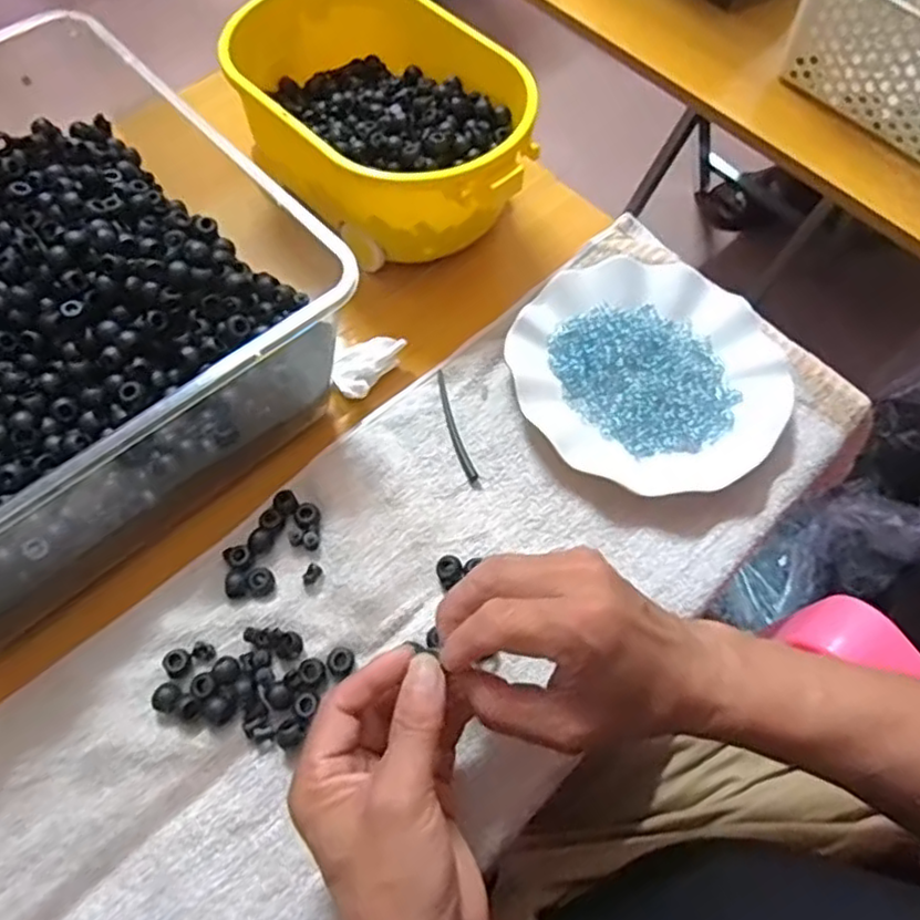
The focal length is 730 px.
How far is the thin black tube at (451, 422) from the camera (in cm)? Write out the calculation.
Opposite edges: (437, 373), (477, 489)
Real size ≈ 8.2 cm
Apparent size = sqrt((477 - 437)^2 + (489 - 373)^2) = 123 px
Distance from the camera = focal length * real size / apparent size = 730 * 8.2 / 123 = 48.7 cm
